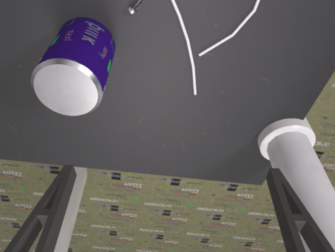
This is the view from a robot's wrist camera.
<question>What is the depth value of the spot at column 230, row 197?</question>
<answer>198.7 cm</answer>
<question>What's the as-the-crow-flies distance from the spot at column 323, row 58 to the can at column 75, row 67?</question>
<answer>32.7 cm</answer>
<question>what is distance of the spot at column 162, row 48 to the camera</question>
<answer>38.3 cm</answer>
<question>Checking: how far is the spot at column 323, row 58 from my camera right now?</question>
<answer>39.3 cm</answer>
